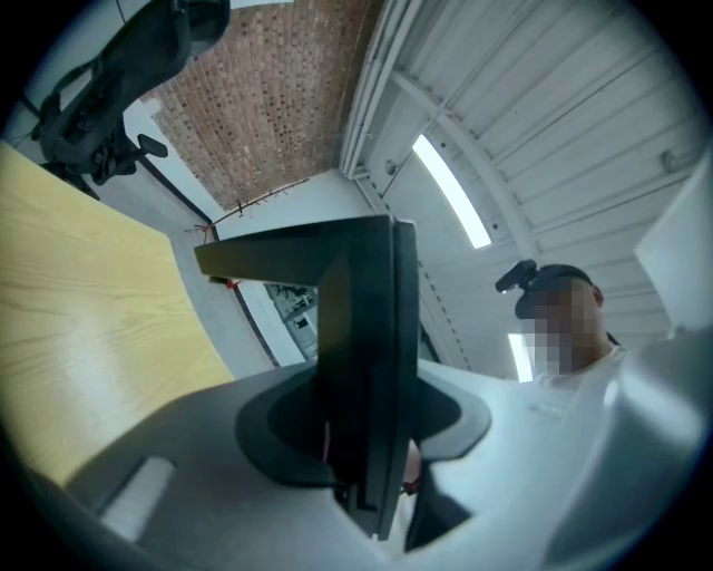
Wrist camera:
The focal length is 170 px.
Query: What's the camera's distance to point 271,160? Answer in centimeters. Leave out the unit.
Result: 179
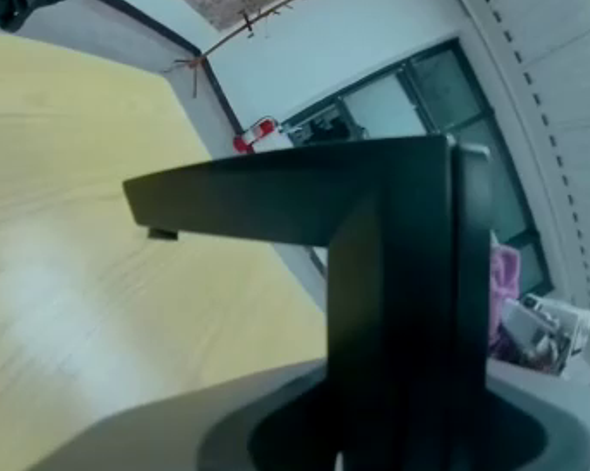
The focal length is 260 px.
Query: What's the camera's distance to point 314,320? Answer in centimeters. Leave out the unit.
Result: 52
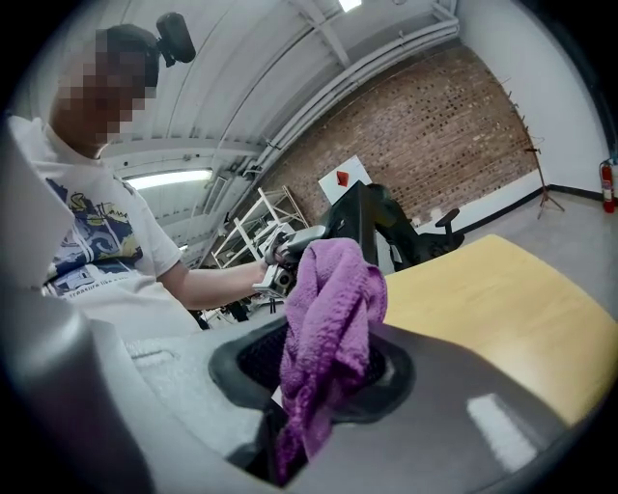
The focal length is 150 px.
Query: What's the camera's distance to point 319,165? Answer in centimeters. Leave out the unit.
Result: 204
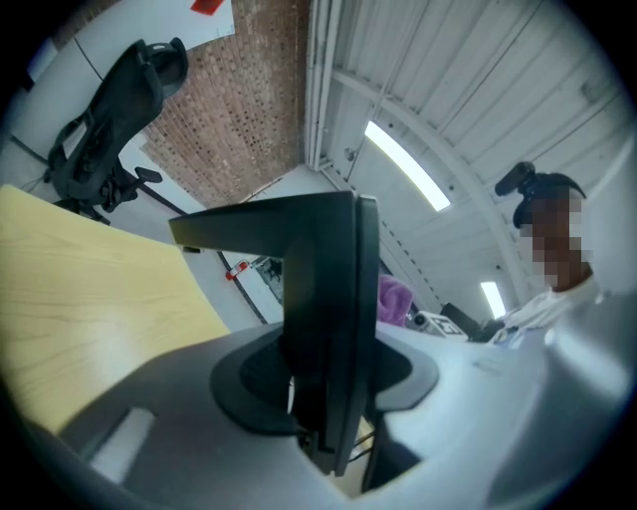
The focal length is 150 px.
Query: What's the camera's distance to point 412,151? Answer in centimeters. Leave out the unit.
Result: 135
